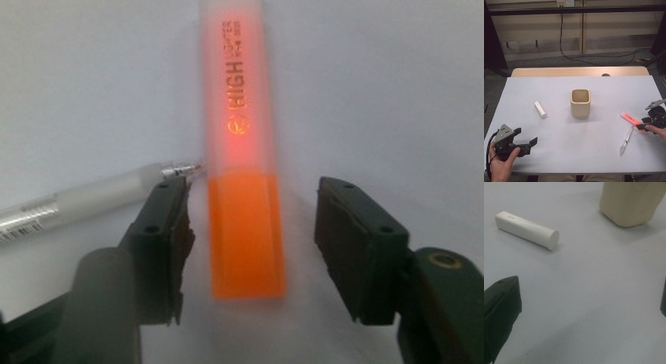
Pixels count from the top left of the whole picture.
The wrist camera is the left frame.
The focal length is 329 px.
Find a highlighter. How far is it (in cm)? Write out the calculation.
Position in the image: (244, 188)
Edges: (208, 151), (274, 147)
Apparent size = sqrt((274 - 208)^2 + (151 - 147)^2) = 66 px
Actual size: about 2.4 cm
Distance from the camera = focal length * actual size / apparent size = 329 * 2.4 / 66 = 12.0 cm
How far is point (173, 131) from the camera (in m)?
0.131
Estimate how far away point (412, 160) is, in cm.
12.2
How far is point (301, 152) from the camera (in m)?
0.126
